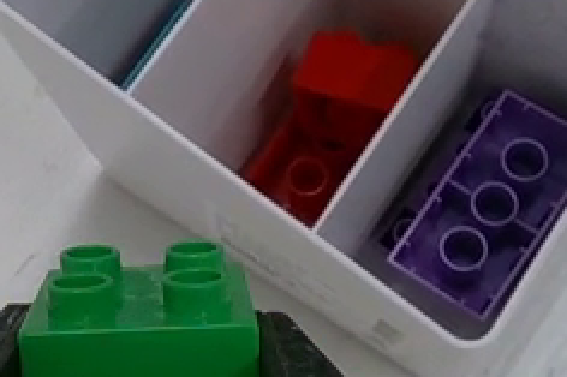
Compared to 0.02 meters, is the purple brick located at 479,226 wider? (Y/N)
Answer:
Y
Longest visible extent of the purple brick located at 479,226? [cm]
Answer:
6.1 centimeters
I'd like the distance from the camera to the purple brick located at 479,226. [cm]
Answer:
26.5 centimeters
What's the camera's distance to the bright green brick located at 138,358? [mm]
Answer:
122 millimeters
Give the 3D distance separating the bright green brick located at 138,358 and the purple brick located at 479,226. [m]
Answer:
0.170 meters
